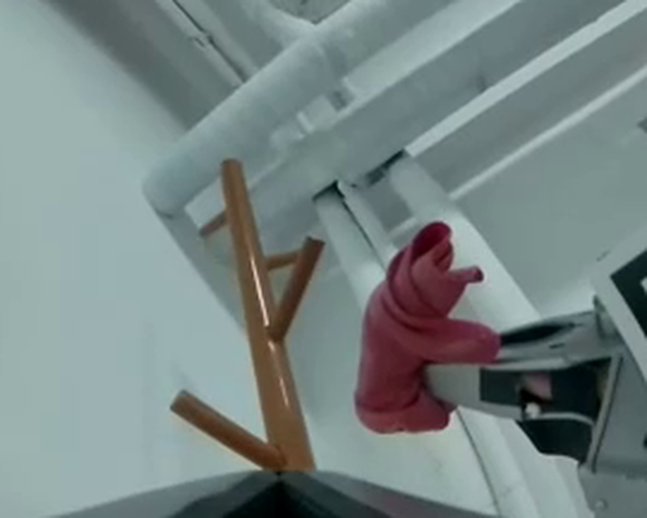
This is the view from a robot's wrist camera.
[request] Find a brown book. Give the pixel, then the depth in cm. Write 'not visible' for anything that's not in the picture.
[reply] not visible
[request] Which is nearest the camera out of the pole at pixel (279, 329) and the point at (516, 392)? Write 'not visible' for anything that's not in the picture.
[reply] the point at (516, 392)
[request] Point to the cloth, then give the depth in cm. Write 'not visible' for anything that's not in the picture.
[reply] (420, 339), 19.6 cm
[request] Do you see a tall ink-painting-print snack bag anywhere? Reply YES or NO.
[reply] NO
